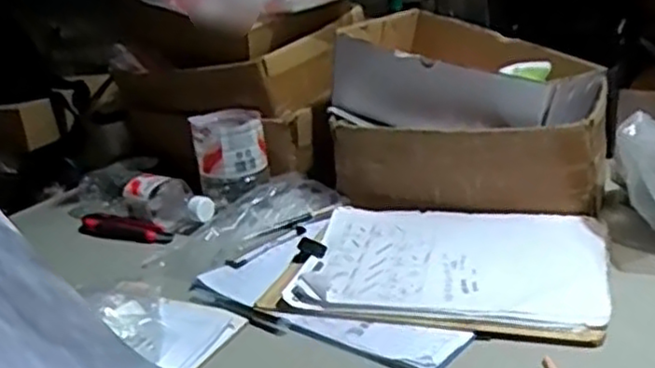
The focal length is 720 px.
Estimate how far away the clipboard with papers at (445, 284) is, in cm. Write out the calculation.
Opposite edges: (280, 289), (611, 307)
True size ≈ 33.2 cm
Apparent size = √((611 − 280)² + (307 − 289)²) = 331 px
Depth = focal length × true size / apparent size = 720 × 33.2 / 331 = 72.2 cm
